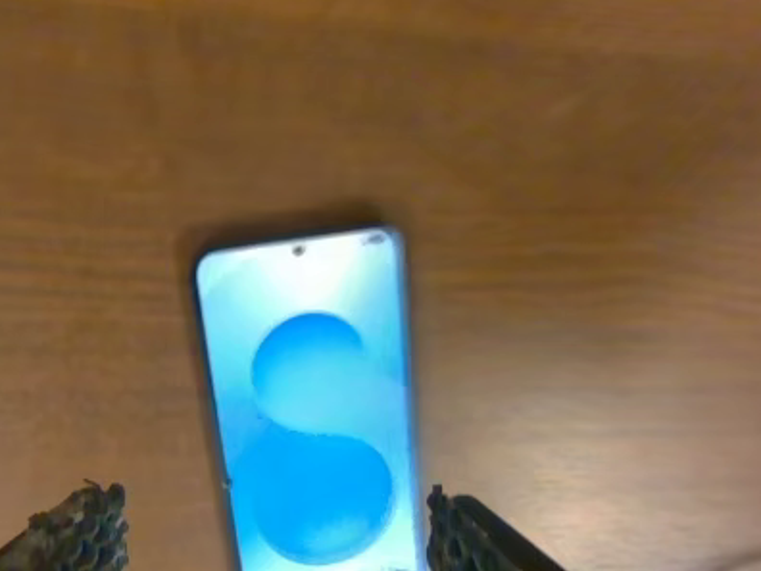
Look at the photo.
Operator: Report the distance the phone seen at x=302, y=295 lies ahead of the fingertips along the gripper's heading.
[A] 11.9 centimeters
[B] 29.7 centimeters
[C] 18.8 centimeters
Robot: A
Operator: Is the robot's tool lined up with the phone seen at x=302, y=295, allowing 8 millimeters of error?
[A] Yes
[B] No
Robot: B
